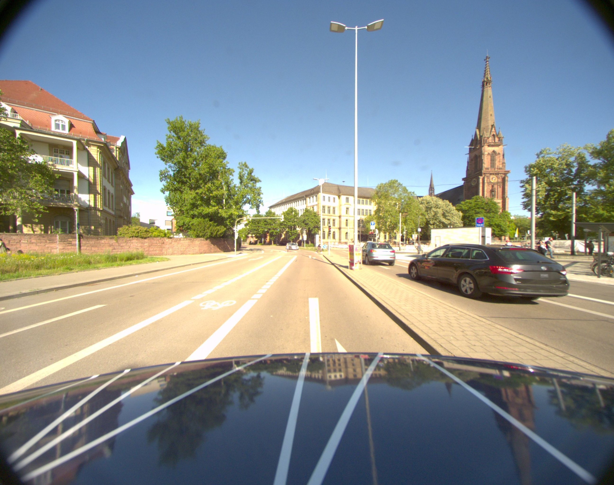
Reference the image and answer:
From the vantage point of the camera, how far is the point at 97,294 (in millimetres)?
7789

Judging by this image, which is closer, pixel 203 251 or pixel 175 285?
pixel 175 285

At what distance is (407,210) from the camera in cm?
6204

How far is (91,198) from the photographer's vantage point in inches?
1160

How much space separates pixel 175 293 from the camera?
770 centimetres

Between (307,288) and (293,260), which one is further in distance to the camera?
(293,260)

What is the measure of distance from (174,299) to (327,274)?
22.4 ft

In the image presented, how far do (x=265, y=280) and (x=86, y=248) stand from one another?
21973 millimetres

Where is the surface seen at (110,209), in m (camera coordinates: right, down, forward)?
(-33.06, -5.87, 36.14)

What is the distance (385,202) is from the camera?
210 feet

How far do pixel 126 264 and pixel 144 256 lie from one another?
3.81 metres

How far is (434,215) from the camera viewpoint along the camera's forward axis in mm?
65072

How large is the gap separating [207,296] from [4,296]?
21.9 ft

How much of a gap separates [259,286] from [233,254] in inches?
975

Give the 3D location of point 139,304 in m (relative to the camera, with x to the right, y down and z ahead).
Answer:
(-4.98, 1.75, 6.35)

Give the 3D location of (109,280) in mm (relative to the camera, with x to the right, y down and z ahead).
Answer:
(-9324, 1682, 10124)

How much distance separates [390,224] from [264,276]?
57597 mm

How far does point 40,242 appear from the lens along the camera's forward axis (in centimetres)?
1862

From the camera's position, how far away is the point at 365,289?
694cm

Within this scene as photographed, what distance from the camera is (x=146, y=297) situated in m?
7.15

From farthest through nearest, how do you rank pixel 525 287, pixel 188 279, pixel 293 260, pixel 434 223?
pixel 434 223
pixel 293 260
pixel 188 279
pixel 525 287

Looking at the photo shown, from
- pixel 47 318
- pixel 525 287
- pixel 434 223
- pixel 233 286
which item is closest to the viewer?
pixel 525 287

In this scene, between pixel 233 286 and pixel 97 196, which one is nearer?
pixel 233 286
